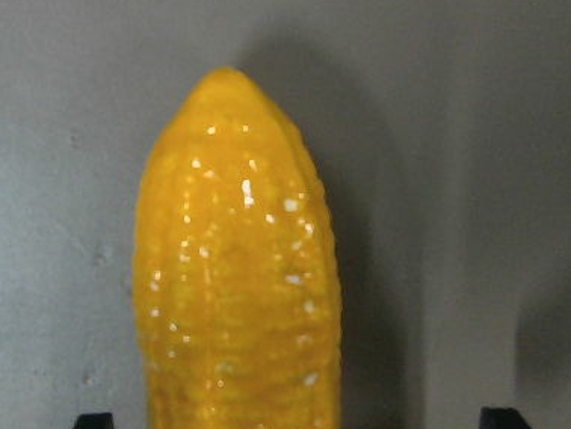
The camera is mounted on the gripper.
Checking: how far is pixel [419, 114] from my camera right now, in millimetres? 145mm
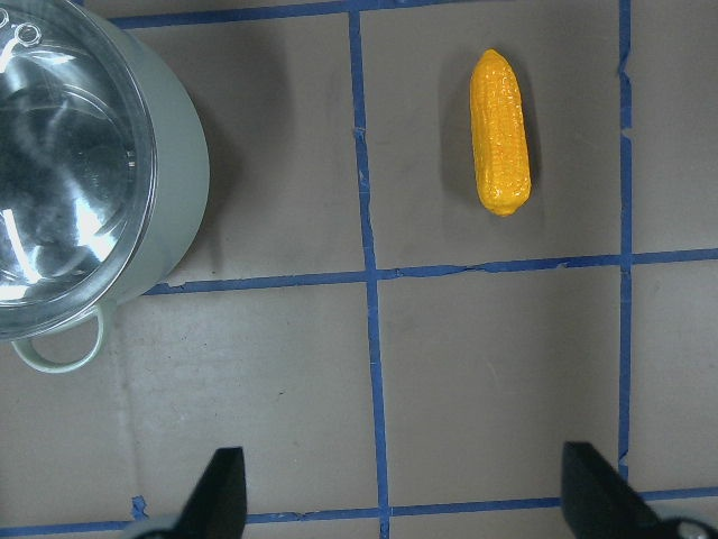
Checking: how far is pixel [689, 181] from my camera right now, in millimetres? 468mm
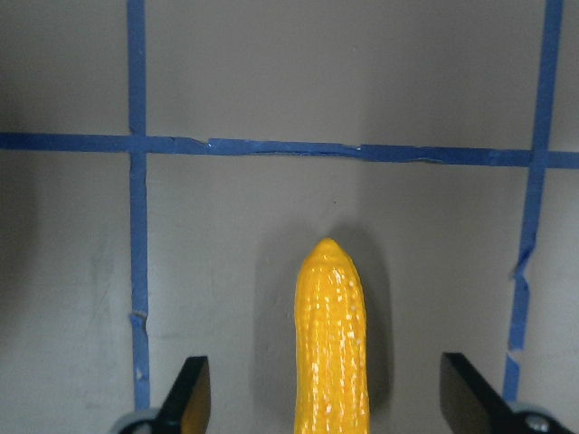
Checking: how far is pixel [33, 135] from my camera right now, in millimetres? 242mm
